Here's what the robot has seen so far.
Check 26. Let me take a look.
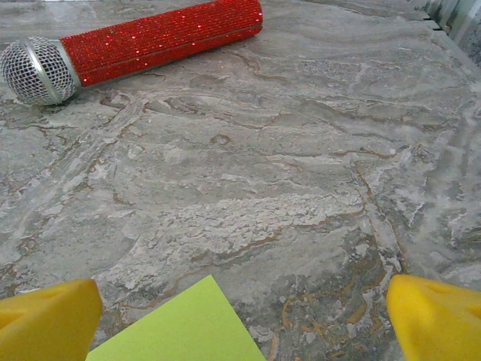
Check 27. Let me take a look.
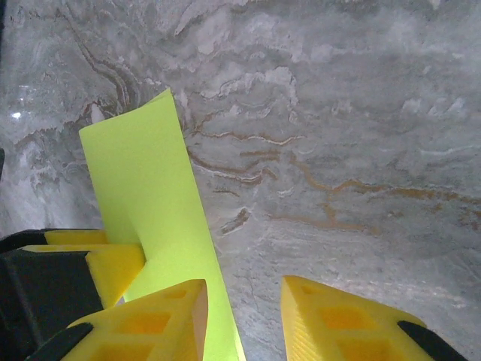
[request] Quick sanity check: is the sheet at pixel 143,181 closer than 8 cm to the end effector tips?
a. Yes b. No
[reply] b
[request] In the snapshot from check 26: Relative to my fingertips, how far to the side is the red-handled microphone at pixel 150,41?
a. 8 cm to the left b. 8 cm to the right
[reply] a
